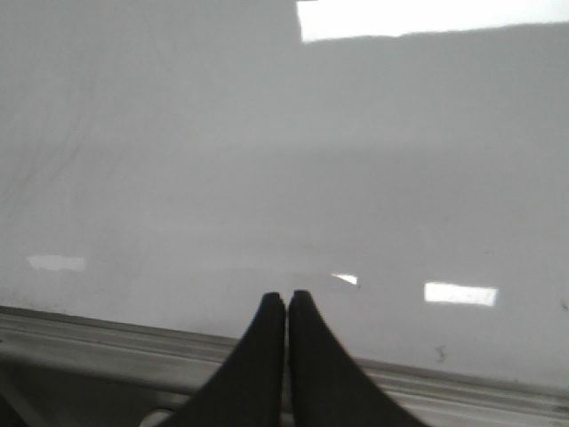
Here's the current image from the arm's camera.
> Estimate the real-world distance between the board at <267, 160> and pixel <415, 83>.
6.2 centimetres
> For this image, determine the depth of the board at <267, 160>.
16.6 centimetres
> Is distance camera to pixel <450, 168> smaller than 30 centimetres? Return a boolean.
True
